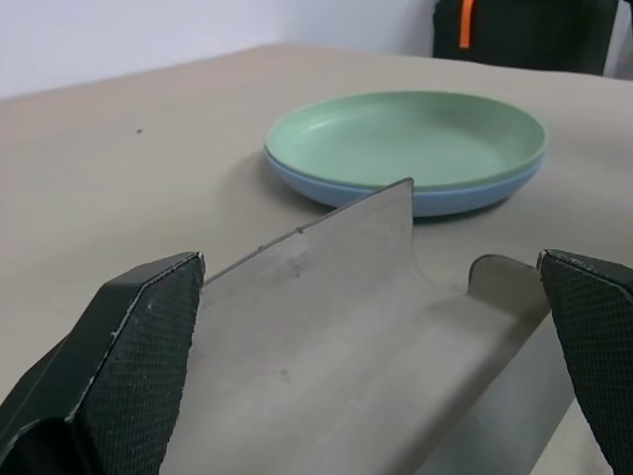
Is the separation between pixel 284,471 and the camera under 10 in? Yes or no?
yes
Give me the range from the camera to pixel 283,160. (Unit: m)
Roughly 0.307 m from the viewpoint.
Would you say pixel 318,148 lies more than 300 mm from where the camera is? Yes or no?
yes
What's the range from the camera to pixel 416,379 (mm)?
Approximately 180 mm.
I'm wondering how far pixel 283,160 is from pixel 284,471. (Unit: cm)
Somewhere around 19.8 cm.
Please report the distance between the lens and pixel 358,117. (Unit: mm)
Roughly 417 mm from the viewpoint.
